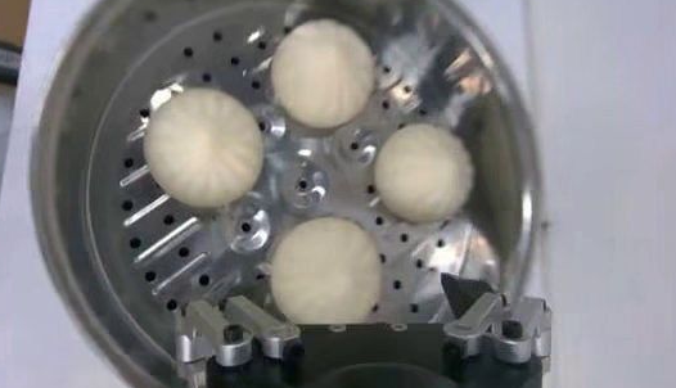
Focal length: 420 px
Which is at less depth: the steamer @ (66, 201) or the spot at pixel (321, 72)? steamer @ (66, 201)
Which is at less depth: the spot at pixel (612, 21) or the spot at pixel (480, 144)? spot at pixel (480, 144)
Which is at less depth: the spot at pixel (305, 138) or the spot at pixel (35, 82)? spot at pixel (305, 138)
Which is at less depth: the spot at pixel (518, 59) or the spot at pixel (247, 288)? spot at pixel (247, 288)
